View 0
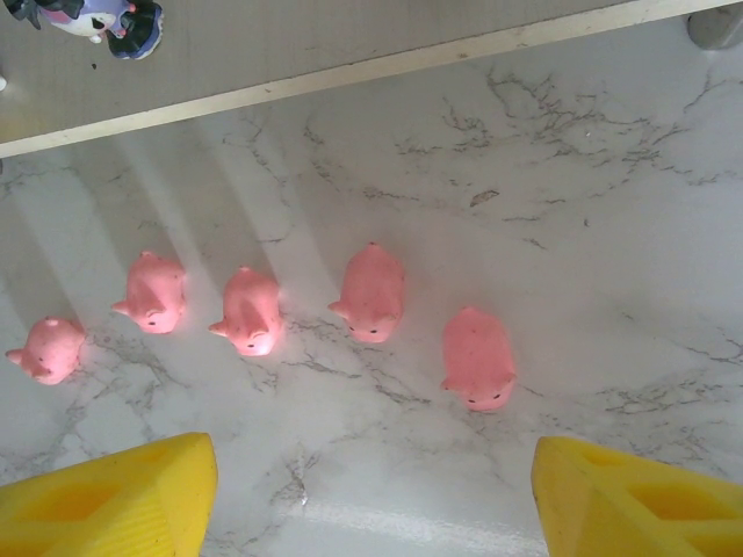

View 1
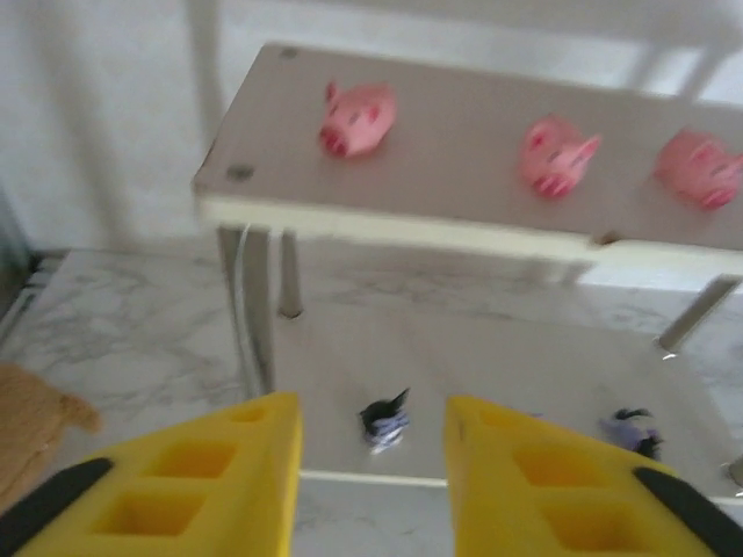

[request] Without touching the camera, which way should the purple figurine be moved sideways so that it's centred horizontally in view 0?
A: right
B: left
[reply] A: right
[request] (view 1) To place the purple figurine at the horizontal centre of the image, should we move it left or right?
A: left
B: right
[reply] A: left
